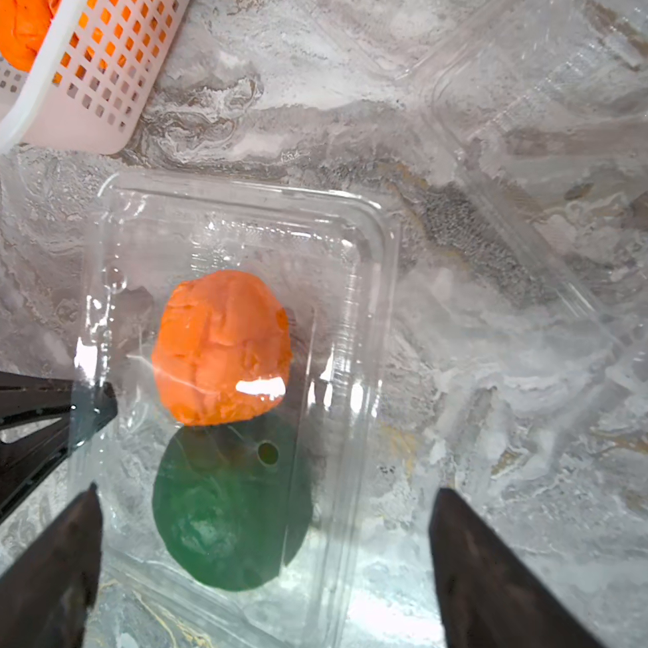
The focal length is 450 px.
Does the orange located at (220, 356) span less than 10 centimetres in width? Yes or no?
yes
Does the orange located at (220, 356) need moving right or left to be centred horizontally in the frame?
right
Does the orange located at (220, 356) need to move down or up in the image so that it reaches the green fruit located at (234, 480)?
down
